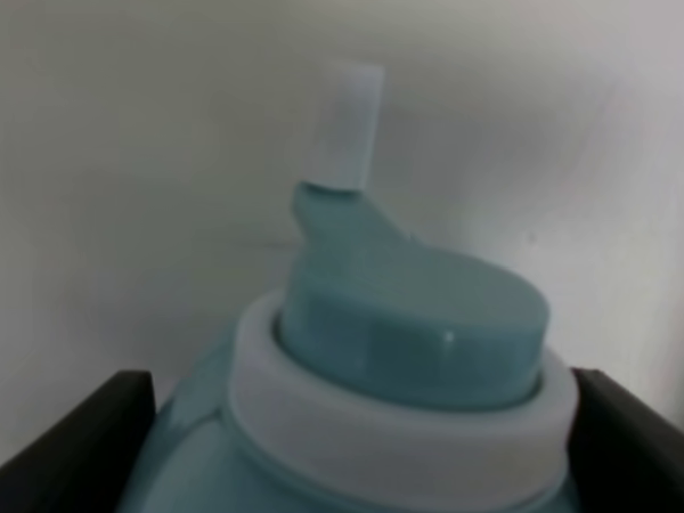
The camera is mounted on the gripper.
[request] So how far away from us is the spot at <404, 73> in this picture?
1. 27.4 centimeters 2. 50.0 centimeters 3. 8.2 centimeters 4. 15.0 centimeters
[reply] 4.
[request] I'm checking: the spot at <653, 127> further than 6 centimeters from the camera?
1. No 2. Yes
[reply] 2.
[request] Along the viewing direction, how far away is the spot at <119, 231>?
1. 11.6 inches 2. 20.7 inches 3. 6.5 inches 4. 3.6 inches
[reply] 3.
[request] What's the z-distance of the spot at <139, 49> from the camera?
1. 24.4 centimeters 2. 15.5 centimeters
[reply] 2.
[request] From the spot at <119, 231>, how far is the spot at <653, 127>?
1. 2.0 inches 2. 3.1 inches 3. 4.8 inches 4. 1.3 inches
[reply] 3.
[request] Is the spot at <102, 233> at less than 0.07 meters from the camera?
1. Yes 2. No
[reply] 2.
